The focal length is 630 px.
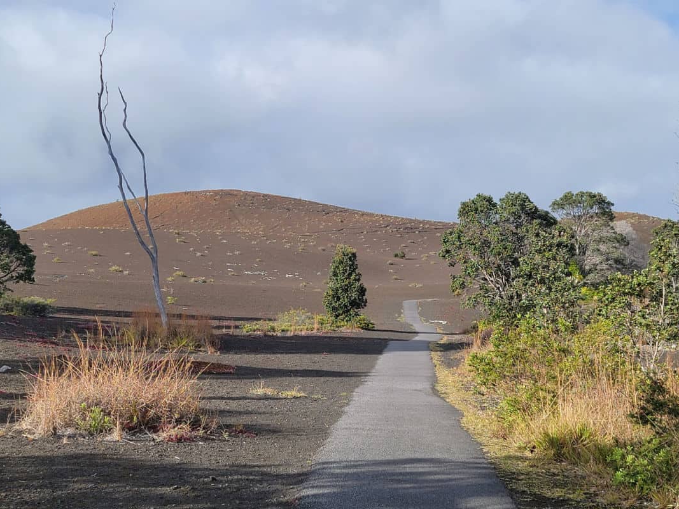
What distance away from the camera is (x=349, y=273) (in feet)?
110

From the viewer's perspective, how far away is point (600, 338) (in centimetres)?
820

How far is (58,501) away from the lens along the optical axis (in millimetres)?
4844

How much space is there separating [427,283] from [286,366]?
58027 mm

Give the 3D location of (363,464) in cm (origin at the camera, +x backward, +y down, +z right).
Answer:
(-614, 205, 23)

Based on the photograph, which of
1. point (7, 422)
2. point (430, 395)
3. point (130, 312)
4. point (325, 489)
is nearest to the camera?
point (325, 489)

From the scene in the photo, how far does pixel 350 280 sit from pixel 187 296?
18162mm

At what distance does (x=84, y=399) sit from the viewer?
7343 millimetres

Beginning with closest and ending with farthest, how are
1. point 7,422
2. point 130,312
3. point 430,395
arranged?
point 7,422 < point 430,395 < point 130,312

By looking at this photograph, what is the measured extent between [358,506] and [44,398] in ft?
13.9

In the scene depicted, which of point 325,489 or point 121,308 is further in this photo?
point 121,308

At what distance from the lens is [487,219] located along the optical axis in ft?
74.5

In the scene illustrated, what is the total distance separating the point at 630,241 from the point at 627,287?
47542 millimetres

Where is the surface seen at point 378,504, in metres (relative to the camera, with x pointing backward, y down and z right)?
(-4.91, 1.95, 0.31)

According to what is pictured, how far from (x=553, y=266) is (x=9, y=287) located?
3928cm

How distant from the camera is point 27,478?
17.8 feet

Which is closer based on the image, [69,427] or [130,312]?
[69,427]

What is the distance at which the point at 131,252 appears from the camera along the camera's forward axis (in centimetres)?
7068

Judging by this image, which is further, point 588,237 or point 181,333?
point 588,237

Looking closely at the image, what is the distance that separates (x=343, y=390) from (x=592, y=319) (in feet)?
15.8

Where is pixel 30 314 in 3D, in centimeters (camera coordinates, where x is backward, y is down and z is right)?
(-2612, 248, -1273)

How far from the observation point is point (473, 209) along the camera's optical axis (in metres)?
23.0

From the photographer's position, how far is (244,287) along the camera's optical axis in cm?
5439
